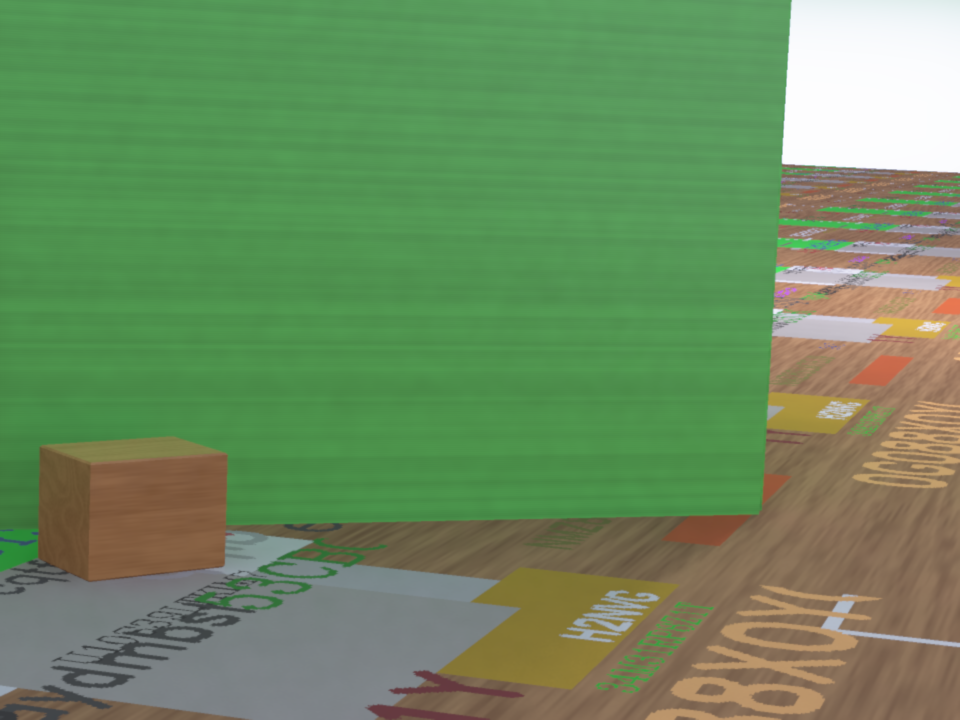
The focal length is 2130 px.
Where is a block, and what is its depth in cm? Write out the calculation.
Location: (132, 507)
Edge pixels: (39, 515), (225, 502)
Apparent size = sqrt((225 - 39)**2 + (515 - 502)**2) = 186 px
Physical size ~ 4.6 cm
Depth = focal length * physical size / apparent size = 2130 * 4.6 / 186 = 52.7 cm
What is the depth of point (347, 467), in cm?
58.7
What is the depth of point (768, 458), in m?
0.73
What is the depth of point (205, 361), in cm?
57.1
